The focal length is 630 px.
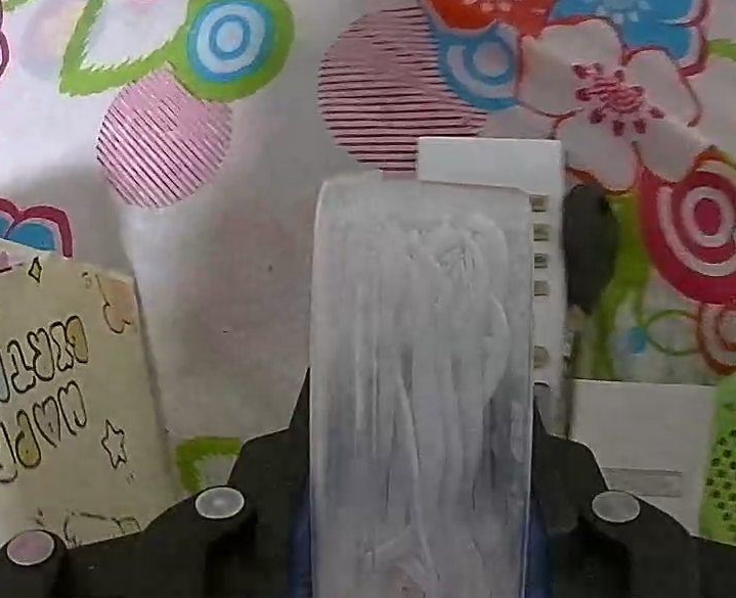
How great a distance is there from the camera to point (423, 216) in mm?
89

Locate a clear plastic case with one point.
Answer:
(420, 429)

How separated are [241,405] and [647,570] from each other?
15.3 centimetres

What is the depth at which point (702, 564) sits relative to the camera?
7.1 cm

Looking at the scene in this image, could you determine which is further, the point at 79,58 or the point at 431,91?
the point at 79,58

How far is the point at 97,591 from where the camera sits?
7.2cm

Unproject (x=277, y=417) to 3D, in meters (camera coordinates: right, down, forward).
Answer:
(-0.029, 0.038, 0.198)

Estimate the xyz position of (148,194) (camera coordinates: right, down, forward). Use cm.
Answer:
(-7.9, -3.6, 21.3)

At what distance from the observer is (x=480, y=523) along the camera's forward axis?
8.7 centimetres

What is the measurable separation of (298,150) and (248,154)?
0.02 meters

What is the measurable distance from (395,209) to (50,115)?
0.653 ft

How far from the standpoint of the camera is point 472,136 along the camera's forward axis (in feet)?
0.66

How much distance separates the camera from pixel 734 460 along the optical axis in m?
0.17

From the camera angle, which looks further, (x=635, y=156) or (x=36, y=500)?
(x=635, y=156)

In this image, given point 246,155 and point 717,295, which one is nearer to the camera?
point 717,295

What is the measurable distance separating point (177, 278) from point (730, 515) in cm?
20.0

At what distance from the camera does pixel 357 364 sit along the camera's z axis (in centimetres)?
8.7

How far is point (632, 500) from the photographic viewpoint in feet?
0.26
